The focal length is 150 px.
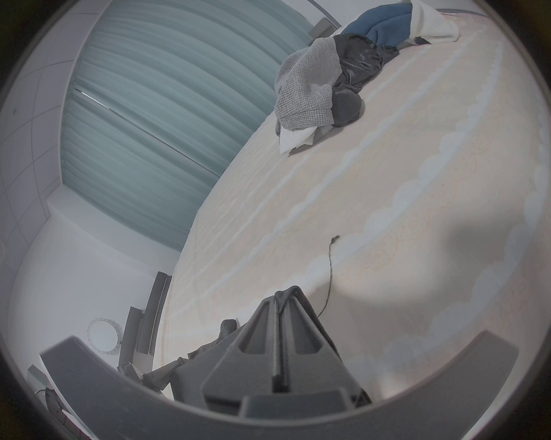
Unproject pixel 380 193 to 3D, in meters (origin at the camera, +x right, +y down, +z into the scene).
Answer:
(0.081, -0.021, 0.100)

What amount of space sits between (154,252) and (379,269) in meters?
2.748

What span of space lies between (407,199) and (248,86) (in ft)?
4.785

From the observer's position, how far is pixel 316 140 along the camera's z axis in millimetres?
209

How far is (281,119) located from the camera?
0.195m

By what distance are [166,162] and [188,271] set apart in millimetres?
1393

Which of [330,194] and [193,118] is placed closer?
[330,194]

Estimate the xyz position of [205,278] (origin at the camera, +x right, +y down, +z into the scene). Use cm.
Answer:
(-15.9, 13.2, 31.0)

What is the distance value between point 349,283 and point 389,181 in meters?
0.083

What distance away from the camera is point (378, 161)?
11.1cm

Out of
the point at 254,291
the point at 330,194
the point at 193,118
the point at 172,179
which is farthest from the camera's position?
the point at 172,179

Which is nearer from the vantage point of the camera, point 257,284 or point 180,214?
point 257,284

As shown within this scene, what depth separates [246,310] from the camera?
15.7 centimetres

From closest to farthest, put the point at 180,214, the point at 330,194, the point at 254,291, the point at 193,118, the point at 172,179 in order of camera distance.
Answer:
the point at 330,194 < the point at 254,291 < the point at 193,118 < the point at 172,179 < the point at 180,214

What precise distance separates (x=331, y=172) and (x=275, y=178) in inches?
4.94

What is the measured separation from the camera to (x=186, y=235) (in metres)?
2.014

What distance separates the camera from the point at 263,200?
0.256 m

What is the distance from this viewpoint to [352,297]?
0.274 feet

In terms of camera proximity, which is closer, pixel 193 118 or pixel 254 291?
pixel 254 291

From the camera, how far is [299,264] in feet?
0.432

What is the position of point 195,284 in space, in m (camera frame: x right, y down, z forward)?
(-0.220, 0.176, 0.358)

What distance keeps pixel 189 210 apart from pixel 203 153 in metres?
0.778

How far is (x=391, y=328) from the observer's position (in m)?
0.057
